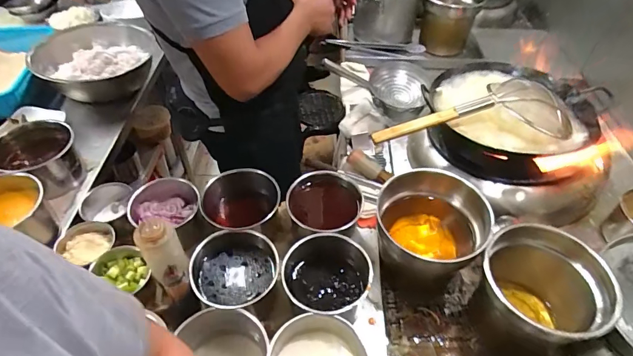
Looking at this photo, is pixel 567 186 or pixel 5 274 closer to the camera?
pixel 5 274

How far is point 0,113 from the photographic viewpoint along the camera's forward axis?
99.7 centimetres

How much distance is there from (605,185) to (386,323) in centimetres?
68.4

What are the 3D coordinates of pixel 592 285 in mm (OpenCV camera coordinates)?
(486, 189, 687)

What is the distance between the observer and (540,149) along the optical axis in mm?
944

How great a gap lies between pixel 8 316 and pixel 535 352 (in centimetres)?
86.6

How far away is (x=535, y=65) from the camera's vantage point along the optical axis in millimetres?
1176

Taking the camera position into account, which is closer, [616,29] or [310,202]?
[310,202]

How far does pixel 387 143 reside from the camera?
4.074 ft

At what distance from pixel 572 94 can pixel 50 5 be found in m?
1.66

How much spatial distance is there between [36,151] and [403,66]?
109.2cm

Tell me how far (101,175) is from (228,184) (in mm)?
564

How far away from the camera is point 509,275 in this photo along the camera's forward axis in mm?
846

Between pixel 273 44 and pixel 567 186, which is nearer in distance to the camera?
pixel 273 44

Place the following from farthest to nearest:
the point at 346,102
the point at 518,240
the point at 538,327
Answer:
the point at 346,102, the point at 518,240, the point at 538,327

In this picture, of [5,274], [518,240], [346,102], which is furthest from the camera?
[346,102]

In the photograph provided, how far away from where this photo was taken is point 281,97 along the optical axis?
3.214ft

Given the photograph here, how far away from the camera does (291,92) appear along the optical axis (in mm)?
1041

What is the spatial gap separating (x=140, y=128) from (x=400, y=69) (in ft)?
3.08

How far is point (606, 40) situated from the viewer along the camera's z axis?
4.553 feet

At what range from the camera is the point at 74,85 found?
40.86 inches

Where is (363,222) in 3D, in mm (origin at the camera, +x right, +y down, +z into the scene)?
(114, 108, 947)

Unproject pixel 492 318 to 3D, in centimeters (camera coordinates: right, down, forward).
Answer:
(34.3, 27.4, 76.0)
